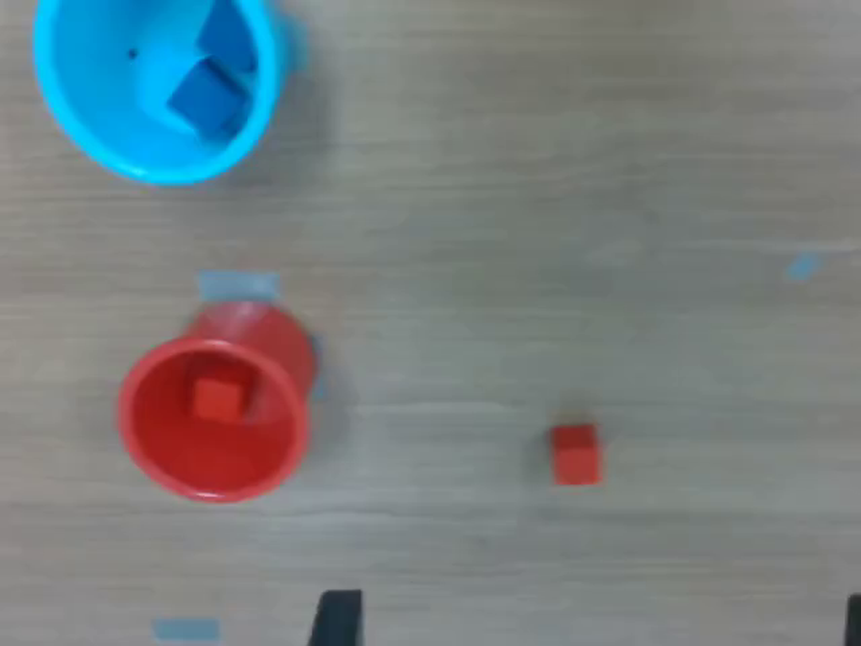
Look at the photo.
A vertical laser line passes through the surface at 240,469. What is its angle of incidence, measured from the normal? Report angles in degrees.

roughly 89 deg

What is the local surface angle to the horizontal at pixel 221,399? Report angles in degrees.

roughly 5 deg

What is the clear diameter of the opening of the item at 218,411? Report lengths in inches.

roughly 3.4 inches

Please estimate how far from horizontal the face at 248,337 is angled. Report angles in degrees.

roughly 82 deg

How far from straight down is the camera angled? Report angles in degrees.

roughly 25 deg

